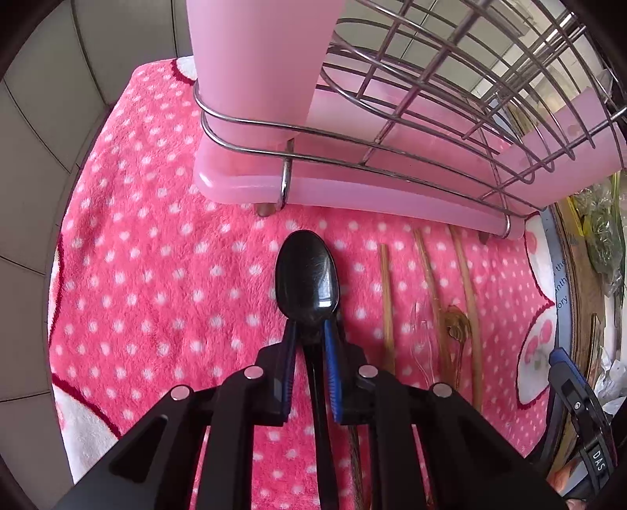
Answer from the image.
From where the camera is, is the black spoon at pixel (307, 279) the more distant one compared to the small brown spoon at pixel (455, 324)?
no

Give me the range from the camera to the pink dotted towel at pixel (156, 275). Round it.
0.12m

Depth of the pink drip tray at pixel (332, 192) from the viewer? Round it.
0.12m

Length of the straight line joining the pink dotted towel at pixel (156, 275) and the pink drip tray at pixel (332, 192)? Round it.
0.11m

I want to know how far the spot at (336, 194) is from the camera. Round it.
0.12m

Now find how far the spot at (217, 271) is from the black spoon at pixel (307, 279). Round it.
0.05m

